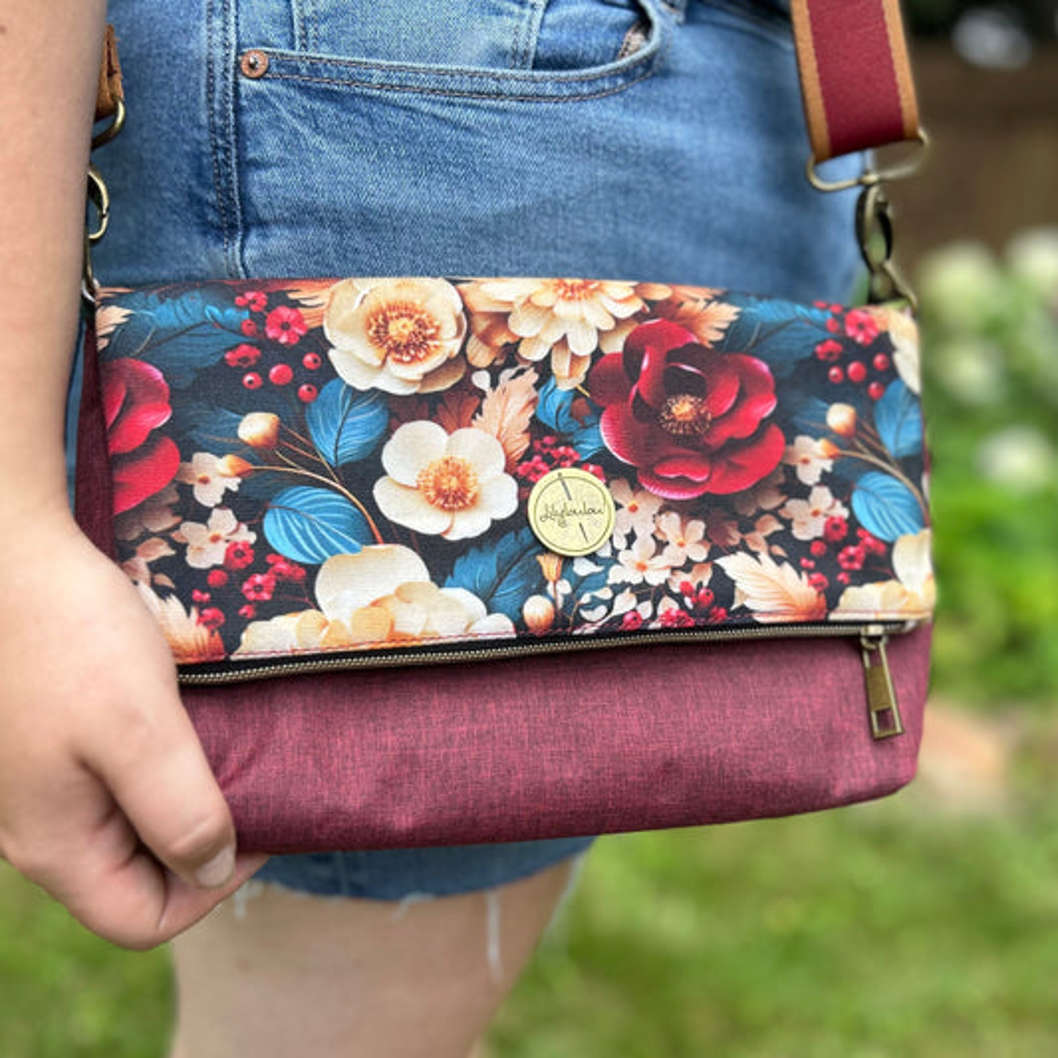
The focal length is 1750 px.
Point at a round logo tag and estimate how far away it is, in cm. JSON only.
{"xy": [572, 513], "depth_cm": 52.8}
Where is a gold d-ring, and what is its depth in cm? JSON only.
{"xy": [870, 171], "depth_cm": 58.9}
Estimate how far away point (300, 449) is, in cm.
50.8
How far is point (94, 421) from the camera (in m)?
0.513
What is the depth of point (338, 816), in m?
0.504
